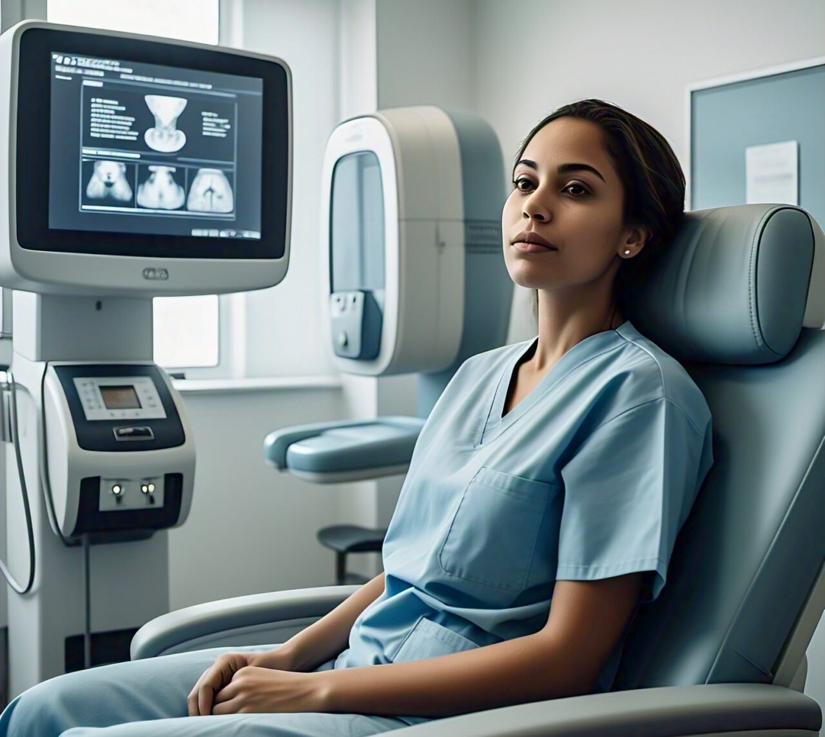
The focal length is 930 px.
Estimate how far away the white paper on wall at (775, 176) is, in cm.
227.0
